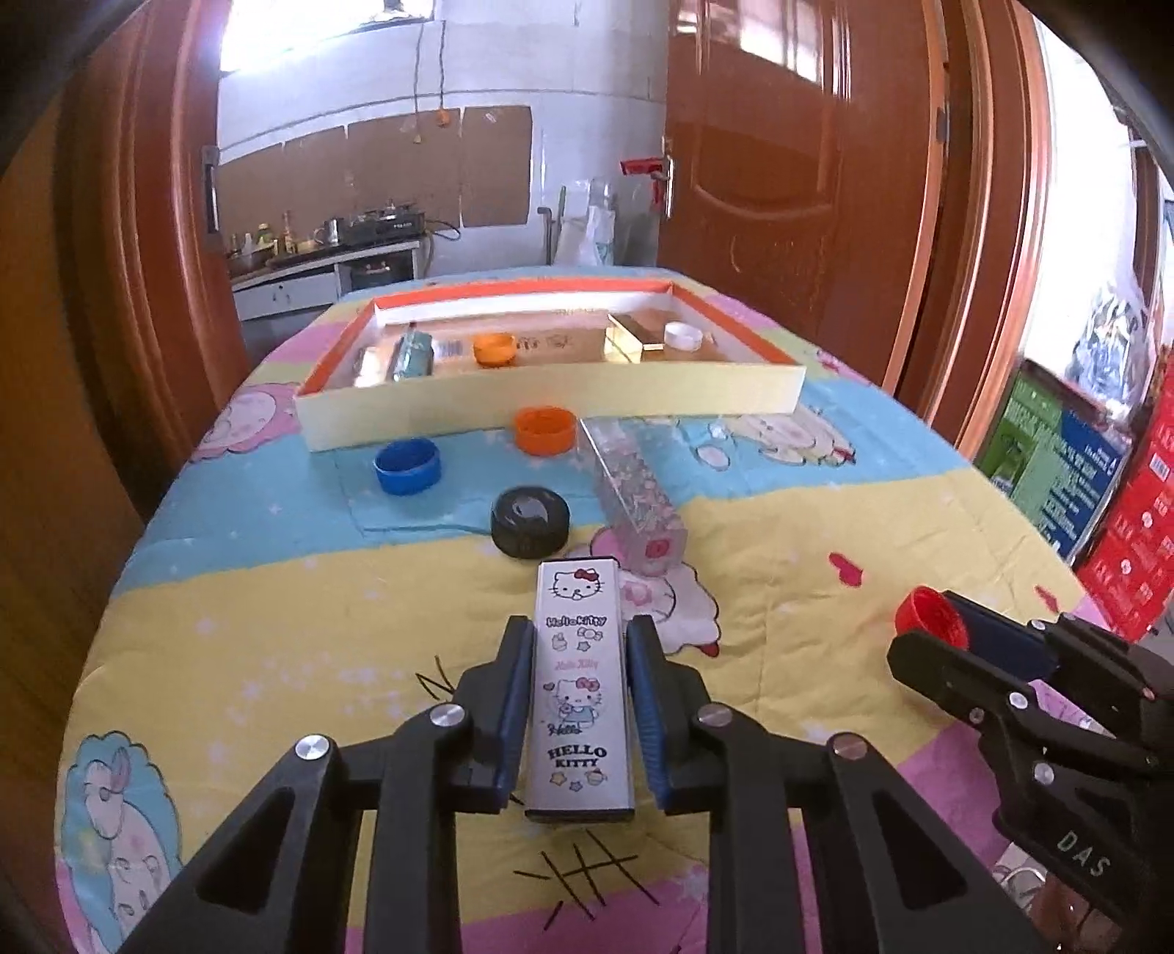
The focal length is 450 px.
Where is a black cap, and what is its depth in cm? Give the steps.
Position in the image: (527, 518)
Endpoints: (490, 523), (569, 523)
Size in the image = 569 − 490 = 79 px
Physical size ≈ 2.9 cm
Depth = focal length × physical size / size in the image = 450 × 2.9 / 79 = 16.5 cm
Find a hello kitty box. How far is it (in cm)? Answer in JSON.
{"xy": [580, 770], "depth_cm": 9.3}
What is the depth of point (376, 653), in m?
0.126
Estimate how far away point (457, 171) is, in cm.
163.9
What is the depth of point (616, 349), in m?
0.319
